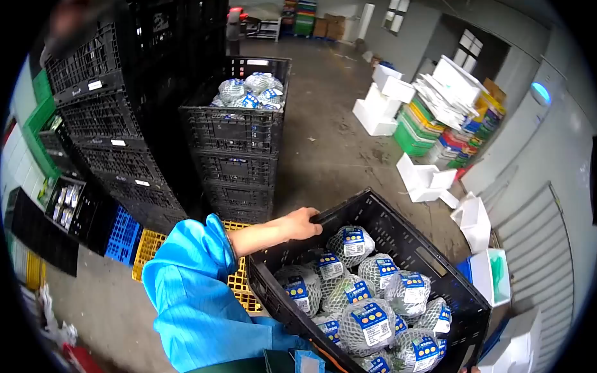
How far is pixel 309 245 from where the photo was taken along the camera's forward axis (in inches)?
22.31

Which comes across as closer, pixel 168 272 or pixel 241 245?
pixel 168 272

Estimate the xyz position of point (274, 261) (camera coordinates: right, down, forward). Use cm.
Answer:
(-6.1, 18.9, 47.1)

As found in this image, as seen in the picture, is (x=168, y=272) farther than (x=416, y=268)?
No

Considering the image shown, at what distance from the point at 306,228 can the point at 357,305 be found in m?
0.217

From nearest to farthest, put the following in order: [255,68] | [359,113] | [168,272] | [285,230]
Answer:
[168,272], [285,230], [255,68], [359,113]

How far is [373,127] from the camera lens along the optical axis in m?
2.669

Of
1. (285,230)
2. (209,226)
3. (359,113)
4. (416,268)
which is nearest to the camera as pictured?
(209,226)

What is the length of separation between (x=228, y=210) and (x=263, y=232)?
41.12 inches

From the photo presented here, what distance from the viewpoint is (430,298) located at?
1.475 feet

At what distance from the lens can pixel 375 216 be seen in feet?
1.857

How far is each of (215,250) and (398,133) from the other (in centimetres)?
308.0

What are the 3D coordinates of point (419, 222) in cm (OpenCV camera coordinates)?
(149.1, 46.2, 208.9)

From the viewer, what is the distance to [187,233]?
0.870 feet

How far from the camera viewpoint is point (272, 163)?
85.7cm

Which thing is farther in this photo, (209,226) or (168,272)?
(209,226)

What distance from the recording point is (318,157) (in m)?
2.223

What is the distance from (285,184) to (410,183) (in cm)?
145.6

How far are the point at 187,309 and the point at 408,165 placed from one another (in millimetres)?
2409

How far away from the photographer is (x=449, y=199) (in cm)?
211.4

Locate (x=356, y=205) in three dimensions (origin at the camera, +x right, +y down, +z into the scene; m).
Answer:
(0.185, 0.060, 0.615)

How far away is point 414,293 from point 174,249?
493 millimetres

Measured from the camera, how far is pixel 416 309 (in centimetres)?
35.1
